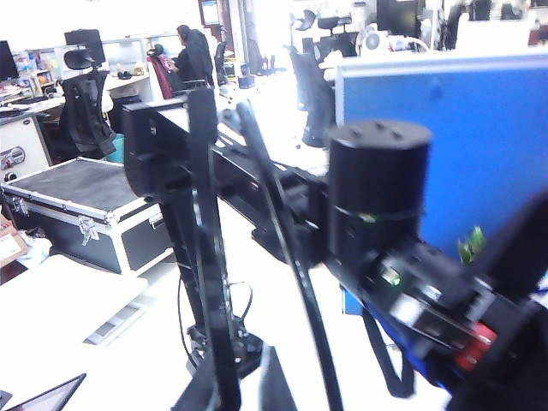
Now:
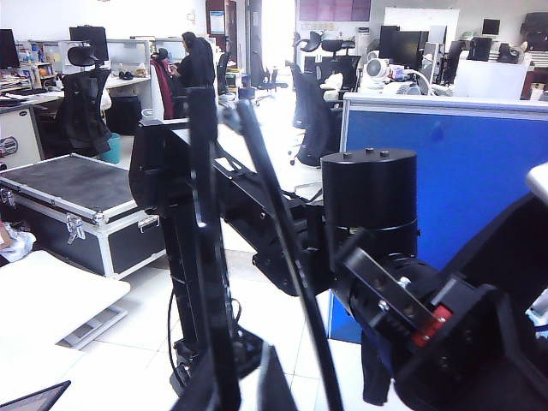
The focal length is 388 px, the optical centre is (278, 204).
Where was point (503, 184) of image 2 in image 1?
[510, 139]
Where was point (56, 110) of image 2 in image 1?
[59, 117]
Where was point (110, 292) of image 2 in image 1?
[128, 289]
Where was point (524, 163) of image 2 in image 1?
[532, 116]
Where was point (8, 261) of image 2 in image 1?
[26, 268]
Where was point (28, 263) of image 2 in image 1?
[46, 268]
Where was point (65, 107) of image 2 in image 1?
[67, 112]
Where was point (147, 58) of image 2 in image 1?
[144, 55]
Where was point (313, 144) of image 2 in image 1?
[317, 125]
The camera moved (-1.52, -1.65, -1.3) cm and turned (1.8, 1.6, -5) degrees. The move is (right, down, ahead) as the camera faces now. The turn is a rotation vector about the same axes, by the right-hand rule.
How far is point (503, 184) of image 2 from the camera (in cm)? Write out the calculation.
In image 1: (510, 139)
Lens distortion: small
With the camera's turn undone = (510, 139) rotated by (-1.8, -1.6, 5) degrees = (499, 172)
Shift in y = 172 - 184 = -12 px
Pixels from centre = 172 - 204 = -32 px
Depth = (focal length * move down - pixels from centre * move ahead) / shift = (388 * (-1.65) - (-32) * (-1.3)) / (-12) = (-640.2 - 41.6) / (-12) = -681.8 / (-12) = 56.8 cm
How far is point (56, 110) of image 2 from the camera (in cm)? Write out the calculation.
In image 1: (59, 117)
Lens distortion: small
With the camera's turn undone = (59, 117) rotated by (-1.8, -1.6, 5) degrees = (54, 109)
Shift in x = 54 - 56 = -2 px, too small to triangulate
Estimated depth ~ 373.4 cm
